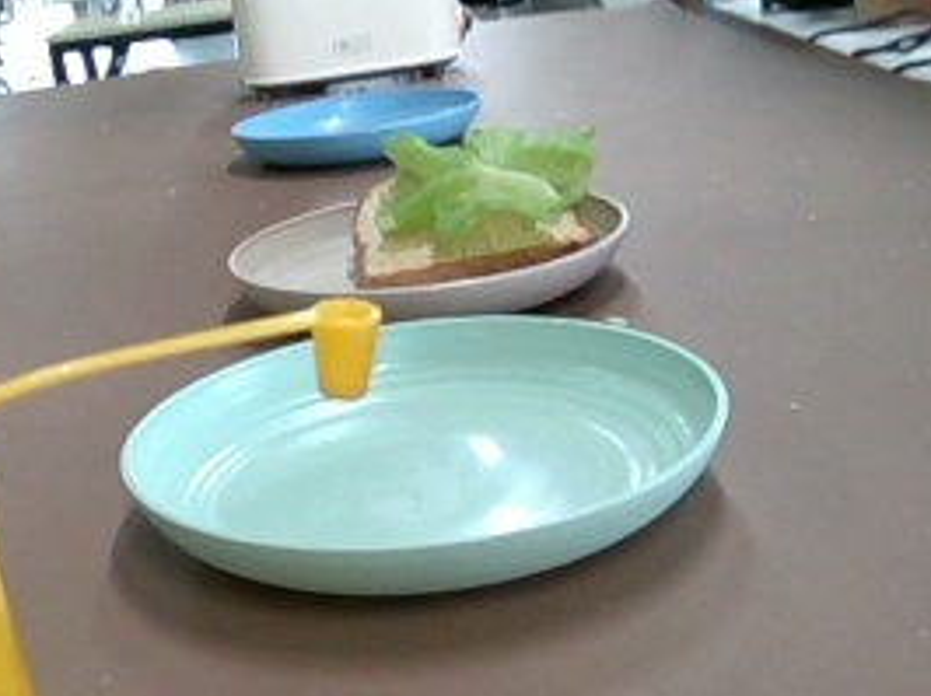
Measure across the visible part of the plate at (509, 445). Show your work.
Real size ~ 18.7 cm
Edge pixels: (125, 480), (718, 435)
Size in the image = sqrt((718 - 125)**2 + (480 - 435)**2) = 595 px
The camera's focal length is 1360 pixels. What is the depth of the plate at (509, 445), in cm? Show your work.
Depth = focal length * real size / size in the image = 1360 * 18.7 / 595 = 42.7 cm
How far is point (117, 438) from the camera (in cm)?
54.4
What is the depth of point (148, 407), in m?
0.575
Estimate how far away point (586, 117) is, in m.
1.059
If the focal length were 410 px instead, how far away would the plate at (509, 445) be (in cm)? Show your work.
Depth = focal length * real size / size in the image = 410 * 18.7 / 595 = 12.9 cm
